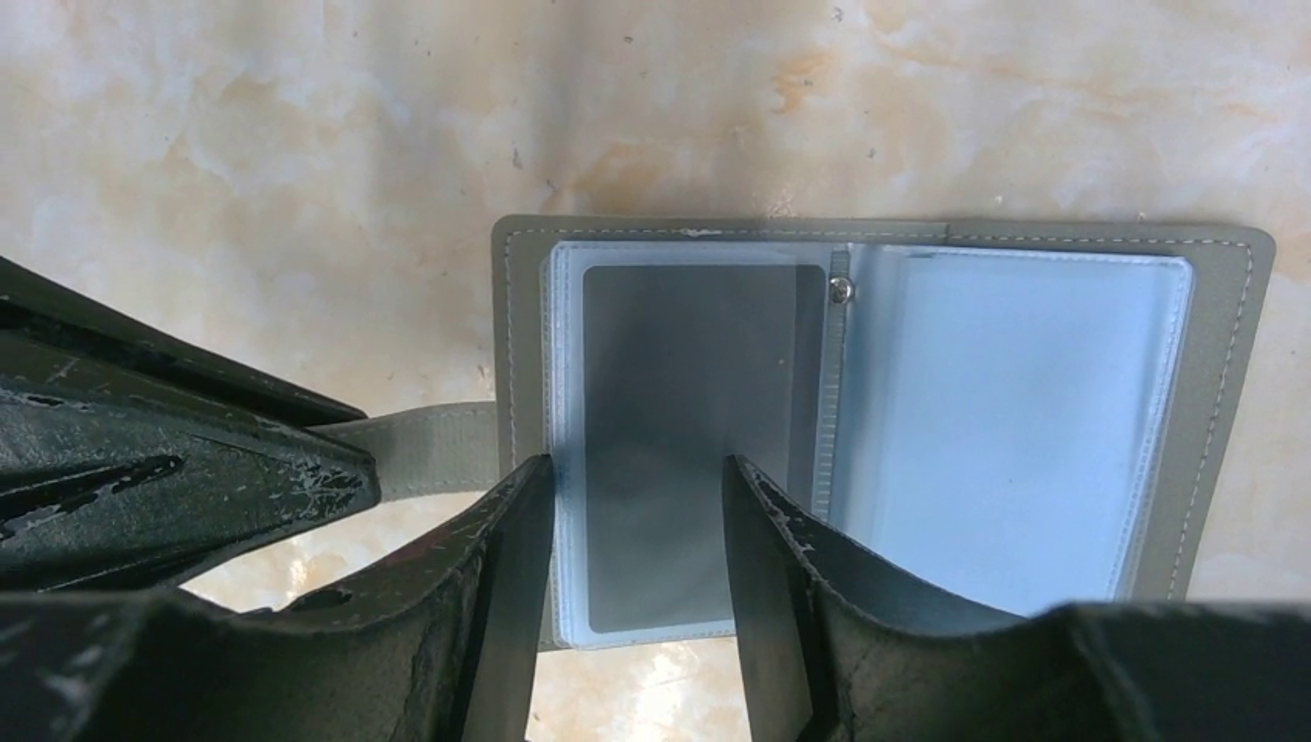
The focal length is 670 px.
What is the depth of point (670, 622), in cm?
16.2
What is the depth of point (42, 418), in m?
0.10
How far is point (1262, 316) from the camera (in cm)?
13.6
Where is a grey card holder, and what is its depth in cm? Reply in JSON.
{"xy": [971, 374], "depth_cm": 14.7}
